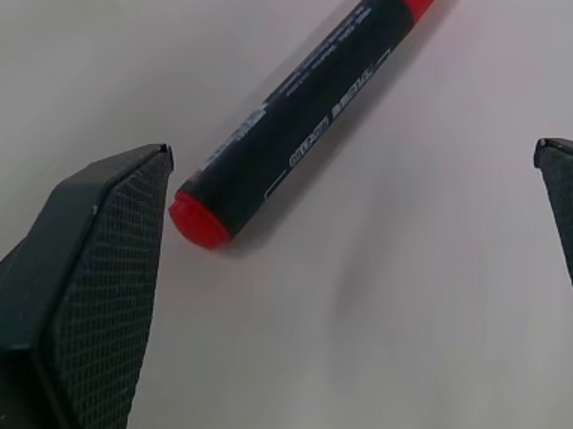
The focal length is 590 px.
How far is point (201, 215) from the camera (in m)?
0.152
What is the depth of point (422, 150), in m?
0.171
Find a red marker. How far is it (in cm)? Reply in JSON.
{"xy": [225, 192], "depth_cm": 15.5}
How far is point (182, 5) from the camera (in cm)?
20.2
